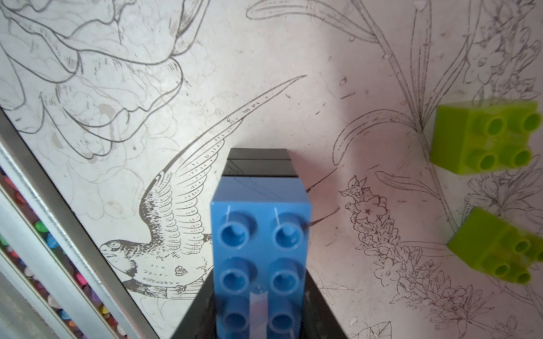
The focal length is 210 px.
The lime bricks at column 483, row 136 sits 10.5 centimeters from the camera.
Pixel column 443, row 300 sits 17.1 centimeters from the camera.
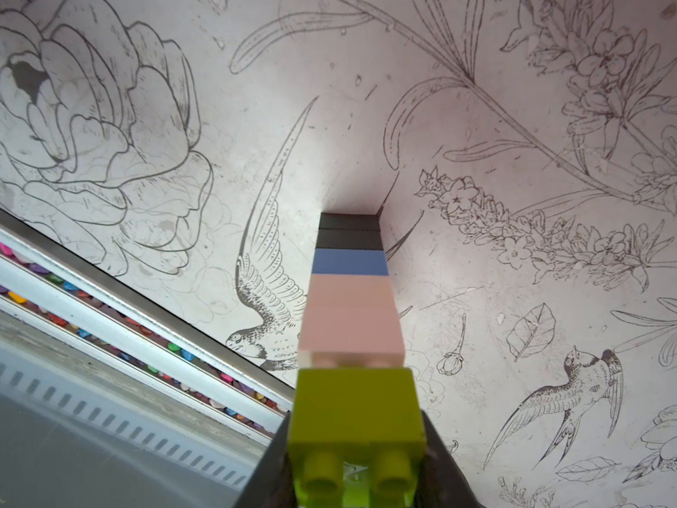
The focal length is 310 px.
Pixel column 333, row 493 sits 6.1 centimeters from the camera.
Pixel column 626, row 368 sits 22.3 centimeters from the camera.
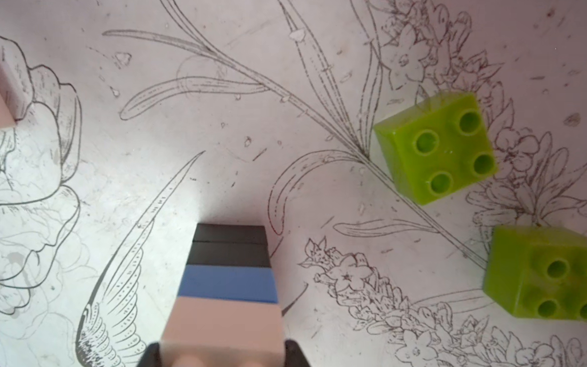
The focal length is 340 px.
Pixel column 337, row 238 sits 16.6 centimeters from the camera.
Pixel column 556, row 238 sits 16.8 centimeters from the camera.
